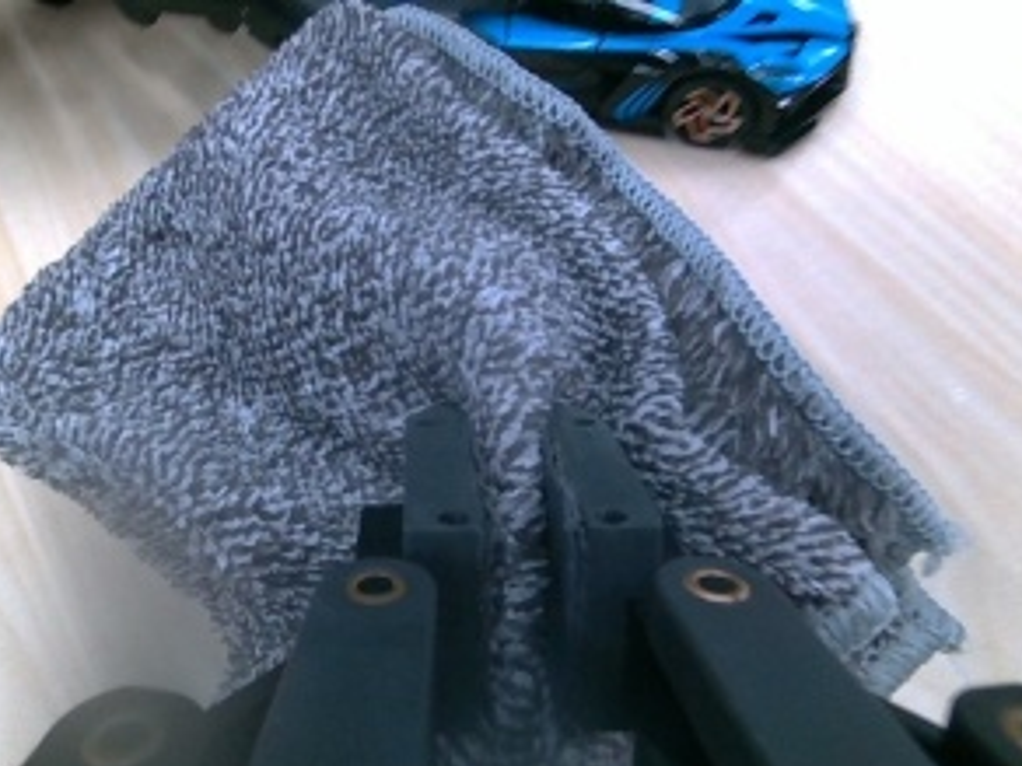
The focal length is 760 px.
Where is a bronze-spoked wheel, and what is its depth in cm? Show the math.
Location: (708, 103)
Edges: (666, 111), (757, 111)
Span in the image = 757 − 666 = 91 px
True span ≈ 2.2 cm
Depth = focal length × true span ÷ span in the image = 760 × 2.2 ÷ 91 = 18.4 cm
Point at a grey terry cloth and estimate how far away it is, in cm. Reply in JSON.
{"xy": [327, 271], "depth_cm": 11.8}
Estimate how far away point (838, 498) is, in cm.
11.3
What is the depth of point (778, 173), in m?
0.197
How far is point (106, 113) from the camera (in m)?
0.239
